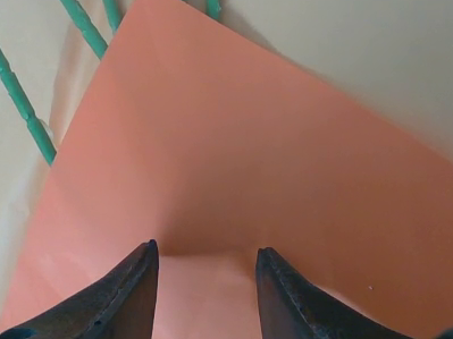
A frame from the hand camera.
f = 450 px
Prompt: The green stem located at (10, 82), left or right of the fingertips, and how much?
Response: left: 9.1 cm

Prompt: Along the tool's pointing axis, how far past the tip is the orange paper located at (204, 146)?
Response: 3.1 cm

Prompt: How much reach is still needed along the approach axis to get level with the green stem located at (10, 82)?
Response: 9.1 cm

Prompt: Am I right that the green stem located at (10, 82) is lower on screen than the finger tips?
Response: no

